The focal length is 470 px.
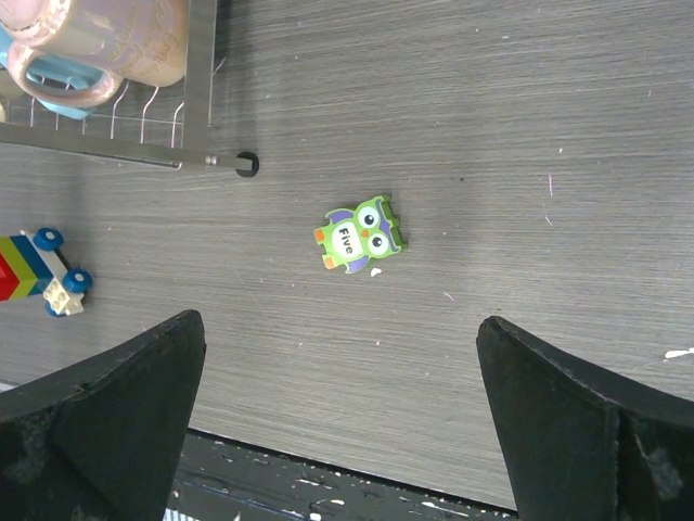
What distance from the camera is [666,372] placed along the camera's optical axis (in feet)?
1.078

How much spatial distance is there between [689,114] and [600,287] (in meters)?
0.126

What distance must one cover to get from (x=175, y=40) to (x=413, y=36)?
186mm

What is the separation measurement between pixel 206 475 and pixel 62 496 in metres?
0.498

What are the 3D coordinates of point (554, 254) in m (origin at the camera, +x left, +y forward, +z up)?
(-0.155, 0.347, 0.004)

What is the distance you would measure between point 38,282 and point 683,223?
2.009 ft

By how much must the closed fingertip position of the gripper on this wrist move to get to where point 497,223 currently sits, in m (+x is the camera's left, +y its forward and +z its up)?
(-0.118, 0.212, 0.049)

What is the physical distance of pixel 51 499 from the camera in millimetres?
72

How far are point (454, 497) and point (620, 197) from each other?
0.283m

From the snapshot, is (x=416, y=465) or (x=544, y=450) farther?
(x=416, y=465)

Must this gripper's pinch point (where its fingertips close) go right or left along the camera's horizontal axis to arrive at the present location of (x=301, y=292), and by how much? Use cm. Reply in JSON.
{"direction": "left", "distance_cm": 3.9}

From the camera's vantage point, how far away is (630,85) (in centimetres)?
31.5

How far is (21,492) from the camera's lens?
66mm

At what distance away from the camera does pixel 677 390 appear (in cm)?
32.7

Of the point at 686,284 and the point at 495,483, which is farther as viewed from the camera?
the point at 495,483

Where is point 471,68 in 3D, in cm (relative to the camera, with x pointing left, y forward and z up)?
(-9.4, 35.3, 14.4)

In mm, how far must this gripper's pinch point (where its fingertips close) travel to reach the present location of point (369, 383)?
290

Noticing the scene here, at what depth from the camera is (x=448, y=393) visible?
0.395 metres

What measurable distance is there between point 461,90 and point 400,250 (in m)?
0.131

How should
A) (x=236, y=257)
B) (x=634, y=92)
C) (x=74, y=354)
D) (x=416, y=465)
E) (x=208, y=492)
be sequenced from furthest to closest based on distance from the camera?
(x=74, y=354), (x=208, y=492), (x=236, y=257), (x=416, y=465), (x=634, y=92)

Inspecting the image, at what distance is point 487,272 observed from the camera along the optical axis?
36.9cm

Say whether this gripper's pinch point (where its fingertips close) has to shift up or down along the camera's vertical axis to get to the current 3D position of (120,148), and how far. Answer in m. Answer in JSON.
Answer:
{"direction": "up", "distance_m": 0.090}

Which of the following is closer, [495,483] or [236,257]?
[495,483]

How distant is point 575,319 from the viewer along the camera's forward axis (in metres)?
0.348

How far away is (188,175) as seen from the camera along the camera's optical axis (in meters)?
0.473

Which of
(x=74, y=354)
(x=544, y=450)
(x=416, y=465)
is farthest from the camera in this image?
(x=74, y=354)

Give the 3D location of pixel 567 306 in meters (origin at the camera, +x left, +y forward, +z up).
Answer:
(-0.165, 0.349, -0.035)
